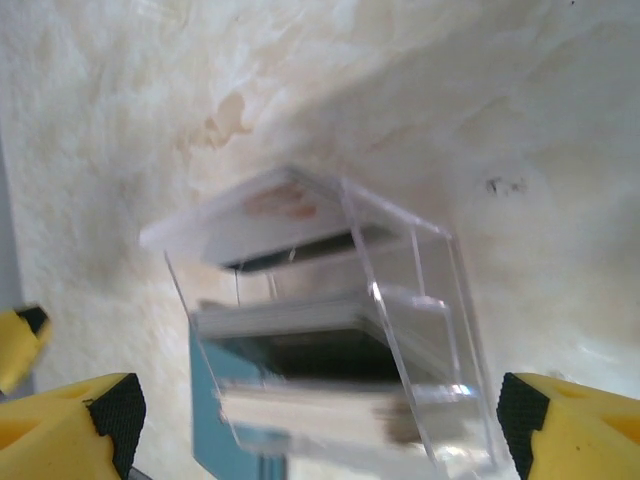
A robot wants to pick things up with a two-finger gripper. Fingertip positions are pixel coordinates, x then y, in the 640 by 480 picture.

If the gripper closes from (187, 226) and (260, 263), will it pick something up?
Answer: No

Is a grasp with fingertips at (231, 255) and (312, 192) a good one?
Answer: No

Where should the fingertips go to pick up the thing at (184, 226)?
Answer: [[261, 172], [281, 279]]

